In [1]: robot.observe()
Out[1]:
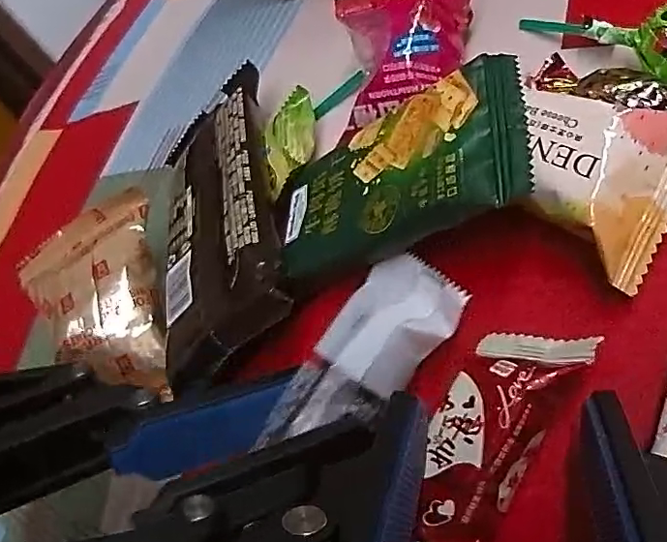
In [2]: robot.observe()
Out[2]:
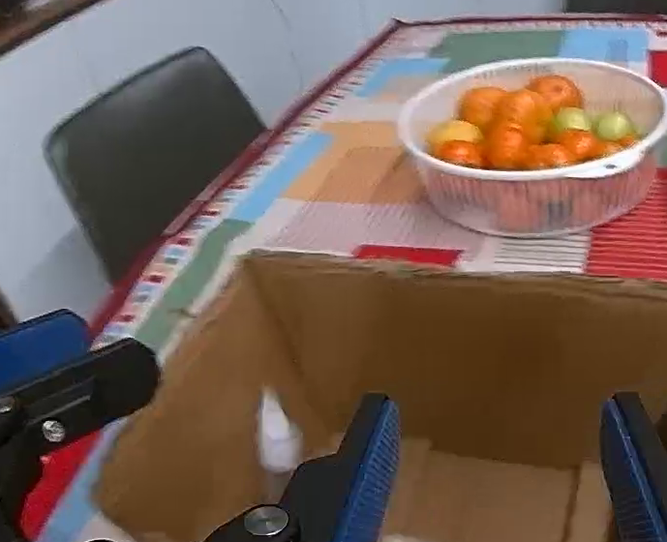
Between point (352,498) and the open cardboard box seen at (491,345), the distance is 17.5 centimeters.
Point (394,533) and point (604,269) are 26.2 centimeters apart.
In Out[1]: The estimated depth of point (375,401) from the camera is 14.5 centimeters.
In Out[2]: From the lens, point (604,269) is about 42.6 centimeters away.
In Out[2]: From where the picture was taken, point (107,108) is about 85.7 centimeters away.
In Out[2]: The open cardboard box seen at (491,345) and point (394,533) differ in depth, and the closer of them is the open cardboard box seen at (491,345).
